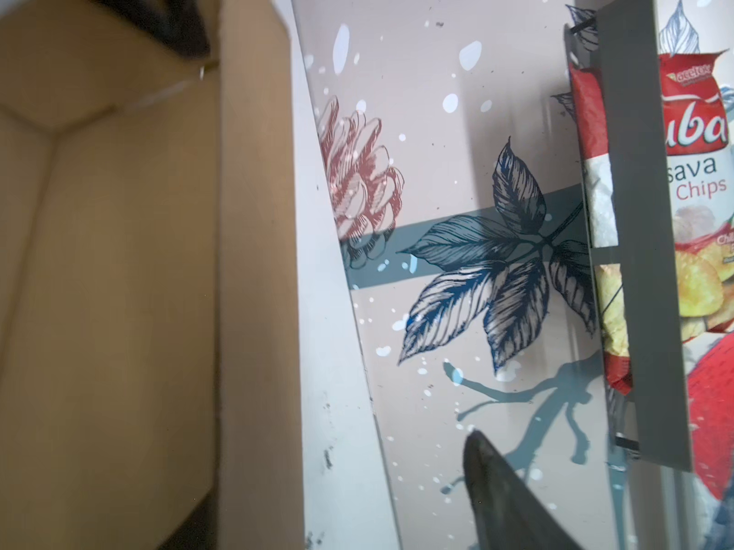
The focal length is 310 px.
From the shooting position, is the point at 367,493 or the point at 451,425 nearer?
the point at 367,493

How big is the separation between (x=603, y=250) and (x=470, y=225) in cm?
20.9

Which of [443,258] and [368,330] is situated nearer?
[443,258]

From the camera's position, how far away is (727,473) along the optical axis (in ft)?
1.299

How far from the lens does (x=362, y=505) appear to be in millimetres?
478

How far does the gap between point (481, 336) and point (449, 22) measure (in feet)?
1.441

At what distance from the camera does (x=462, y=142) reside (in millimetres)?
456

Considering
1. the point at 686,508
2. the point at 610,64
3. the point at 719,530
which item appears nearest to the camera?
the point at 610,64

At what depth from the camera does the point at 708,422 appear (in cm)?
39.7

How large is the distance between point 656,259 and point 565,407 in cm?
29.6

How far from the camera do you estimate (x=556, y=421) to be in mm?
474

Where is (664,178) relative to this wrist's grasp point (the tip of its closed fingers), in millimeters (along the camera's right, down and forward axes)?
(237, -121, 146)

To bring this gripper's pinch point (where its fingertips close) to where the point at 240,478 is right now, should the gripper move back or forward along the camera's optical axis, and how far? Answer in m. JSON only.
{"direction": "back", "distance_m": 0.020}

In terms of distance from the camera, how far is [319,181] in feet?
1.548

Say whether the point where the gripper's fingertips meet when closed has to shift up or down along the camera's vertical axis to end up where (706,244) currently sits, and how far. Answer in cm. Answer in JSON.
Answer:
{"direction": "up", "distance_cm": 7.6}

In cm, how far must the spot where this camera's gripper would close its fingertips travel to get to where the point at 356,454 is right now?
43.6

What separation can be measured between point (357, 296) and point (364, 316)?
0.035m

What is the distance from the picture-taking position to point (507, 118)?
42.9 centimetres

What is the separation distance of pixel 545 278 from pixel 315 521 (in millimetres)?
429

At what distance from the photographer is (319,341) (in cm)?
42.7

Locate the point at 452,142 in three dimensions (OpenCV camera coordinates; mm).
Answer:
(129, -187, 462)

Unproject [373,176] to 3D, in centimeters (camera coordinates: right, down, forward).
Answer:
(1.2, -15.4, 51.4)

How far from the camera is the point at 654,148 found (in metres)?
0.241

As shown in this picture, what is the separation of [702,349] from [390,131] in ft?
1.661

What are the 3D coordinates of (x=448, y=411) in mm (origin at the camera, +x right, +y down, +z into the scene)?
(143, 223, 542)

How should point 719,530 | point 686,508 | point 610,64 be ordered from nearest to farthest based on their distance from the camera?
point 610,64
point 686,508
point 719,530

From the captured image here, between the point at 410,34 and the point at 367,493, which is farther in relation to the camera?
the point at 367,493
